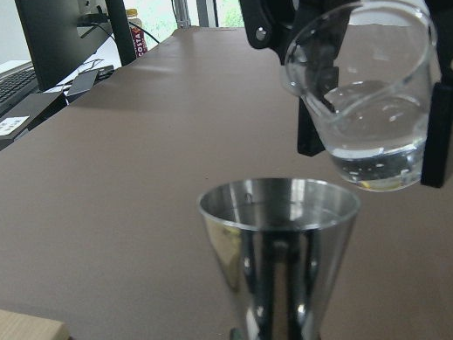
The span of the cup at (x=358, y=64) from edge to edge is 5 centimetres.
Measured point to point, the jigger at (x=277, y=231) and the cup at (x=358, y=64) are 7 centimetres apart.
Checking the cup at (x=358, y=64) against the jigger at (x=277, y=231), the farther from the camera turns out to be the cup.
